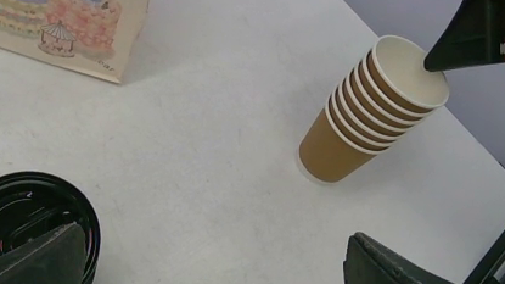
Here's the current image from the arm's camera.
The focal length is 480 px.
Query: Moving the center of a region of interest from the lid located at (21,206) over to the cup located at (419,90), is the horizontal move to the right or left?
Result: Right.
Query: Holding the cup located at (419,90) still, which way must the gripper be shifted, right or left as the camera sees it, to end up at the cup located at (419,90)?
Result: Right.
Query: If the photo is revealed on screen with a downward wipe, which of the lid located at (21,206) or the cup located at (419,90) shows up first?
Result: The cup.
